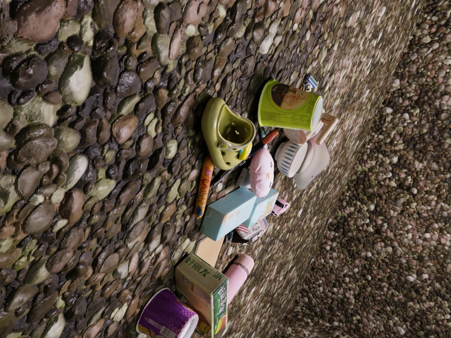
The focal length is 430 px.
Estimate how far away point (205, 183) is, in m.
0.870
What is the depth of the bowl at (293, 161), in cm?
126.6
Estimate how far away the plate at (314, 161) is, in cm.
133.8
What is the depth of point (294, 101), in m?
0.906
